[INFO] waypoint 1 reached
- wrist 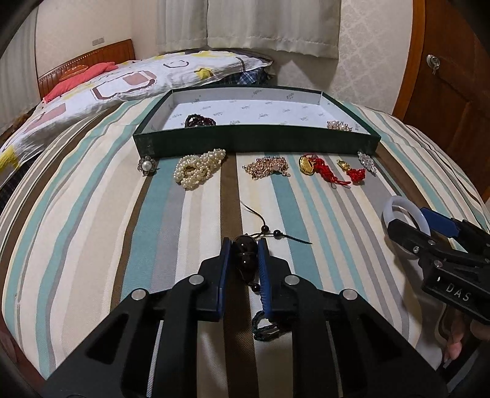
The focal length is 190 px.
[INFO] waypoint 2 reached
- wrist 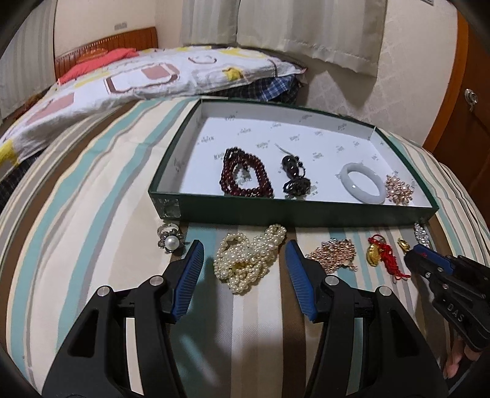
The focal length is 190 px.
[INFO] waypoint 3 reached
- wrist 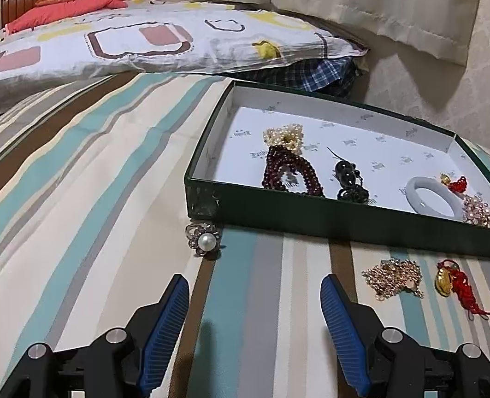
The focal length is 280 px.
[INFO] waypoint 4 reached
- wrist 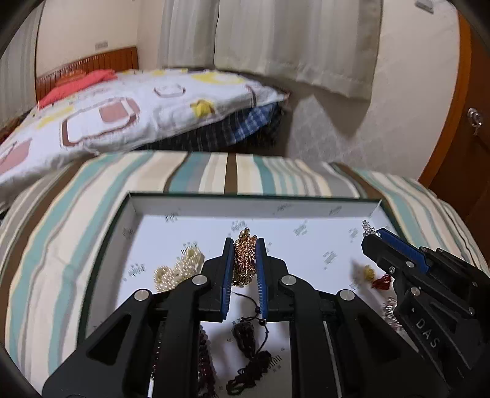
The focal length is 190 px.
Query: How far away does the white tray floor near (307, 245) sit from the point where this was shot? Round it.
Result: Approximately 0.20 meters.
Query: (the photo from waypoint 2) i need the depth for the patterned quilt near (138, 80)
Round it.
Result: 0.45 meters, roughly.
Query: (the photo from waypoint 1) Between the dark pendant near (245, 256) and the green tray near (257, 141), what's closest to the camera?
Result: the dark pendant
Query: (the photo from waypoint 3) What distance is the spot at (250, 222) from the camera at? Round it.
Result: Looks like 0.19 meters.
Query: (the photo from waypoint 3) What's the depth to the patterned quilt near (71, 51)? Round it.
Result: 0.47 meters.
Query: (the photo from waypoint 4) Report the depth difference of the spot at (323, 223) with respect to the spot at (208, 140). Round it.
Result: Just about -0.43 meters.
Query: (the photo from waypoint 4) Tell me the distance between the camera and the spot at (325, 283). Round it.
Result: About 0.16 meters.
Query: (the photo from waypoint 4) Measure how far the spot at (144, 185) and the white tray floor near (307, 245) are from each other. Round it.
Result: Roughly 0.22 meters in a straight line.
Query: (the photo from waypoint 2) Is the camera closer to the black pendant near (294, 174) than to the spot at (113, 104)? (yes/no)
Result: yes
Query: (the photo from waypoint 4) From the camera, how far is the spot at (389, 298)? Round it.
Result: Looks like 0.14 meters.
